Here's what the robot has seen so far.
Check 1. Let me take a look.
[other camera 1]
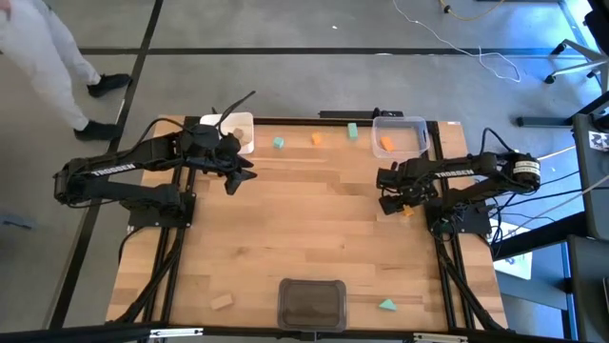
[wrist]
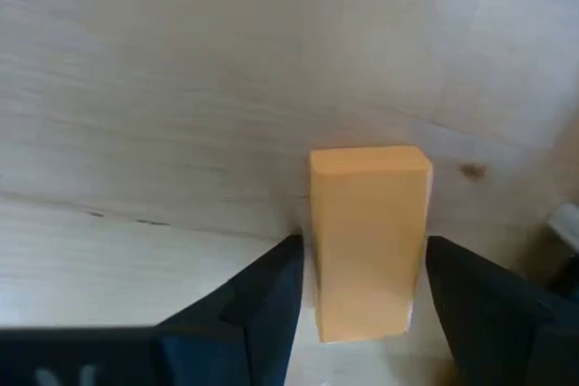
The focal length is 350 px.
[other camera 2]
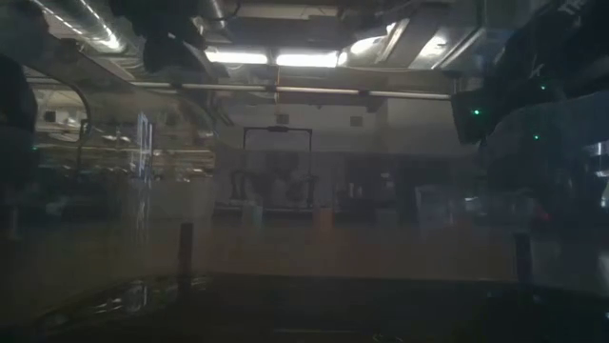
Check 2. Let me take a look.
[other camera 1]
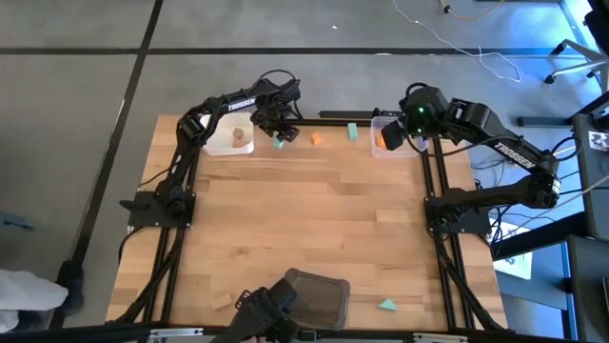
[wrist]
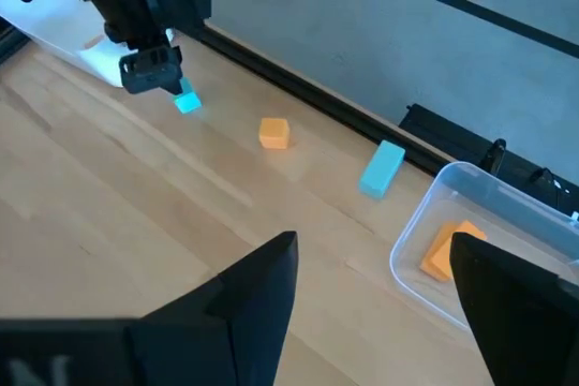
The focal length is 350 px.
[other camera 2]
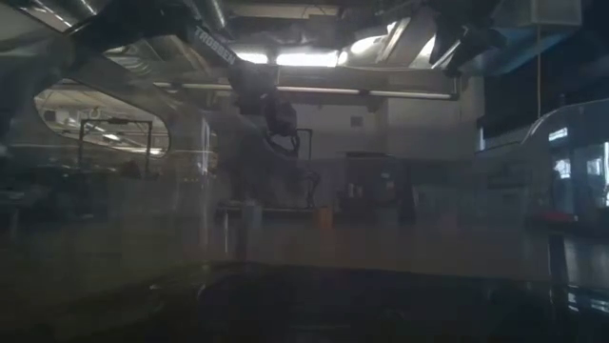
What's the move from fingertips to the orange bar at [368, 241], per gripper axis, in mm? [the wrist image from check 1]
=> The fingertips need to go 2 millimetres to the left, 10 millimetres up and 13 millimetres back.
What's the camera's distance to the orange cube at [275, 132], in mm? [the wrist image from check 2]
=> About 436 millimetres from the camera.
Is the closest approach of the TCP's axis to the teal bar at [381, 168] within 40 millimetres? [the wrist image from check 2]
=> No.
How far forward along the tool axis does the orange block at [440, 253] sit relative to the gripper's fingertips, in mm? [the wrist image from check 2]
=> 227 millimetres.
